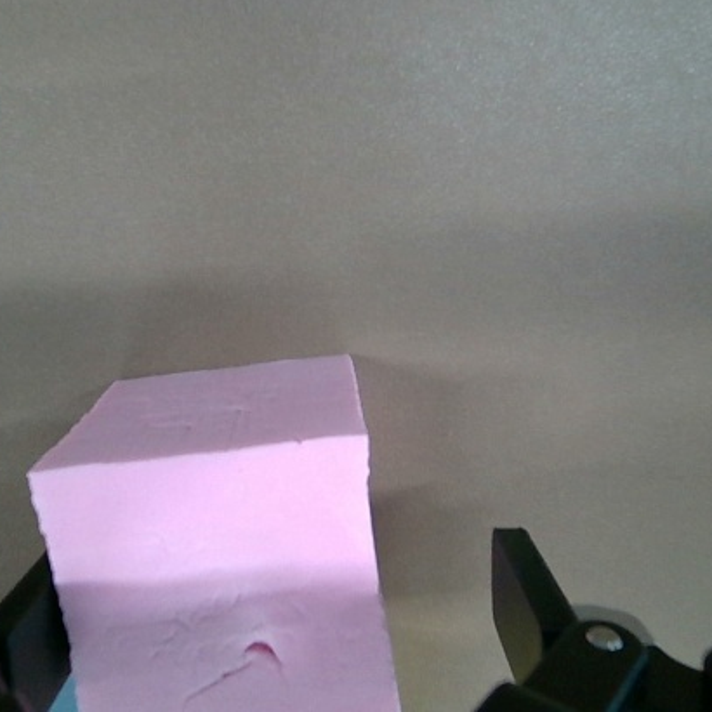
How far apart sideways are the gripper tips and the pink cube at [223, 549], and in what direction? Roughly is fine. About 1 centimetre to the left, I think.
